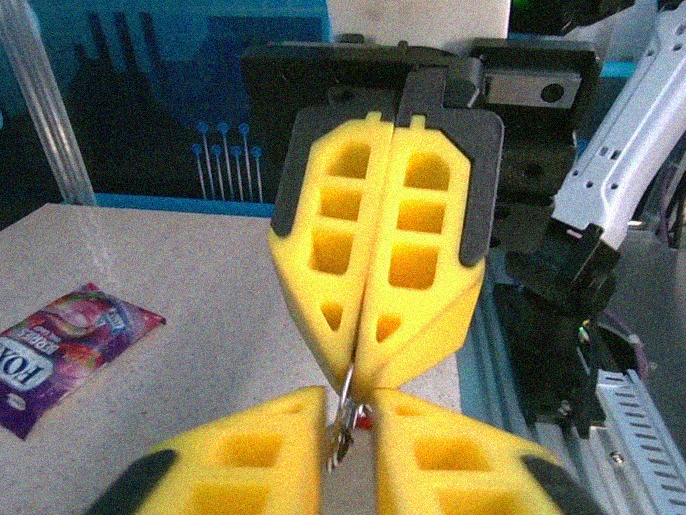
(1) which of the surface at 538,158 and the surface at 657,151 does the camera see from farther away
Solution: The surface at 657,151, it's more distant.
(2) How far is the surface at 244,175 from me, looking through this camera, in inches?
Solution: About 29 inches from the camera.
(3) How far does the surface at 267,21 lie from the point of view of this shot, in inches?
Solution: Depth: 24 inches.
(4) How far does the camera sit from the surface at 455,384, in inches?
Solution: Close to 16 inches.
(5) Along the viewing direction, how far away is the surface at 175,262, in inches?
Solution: Roughly 23 inches.
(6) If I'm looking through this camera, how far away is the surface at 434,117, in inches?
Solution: Estimated at 4 inches.
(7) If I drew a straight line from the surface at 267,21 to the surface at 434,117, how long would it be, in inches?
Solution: Just about 24 inches.
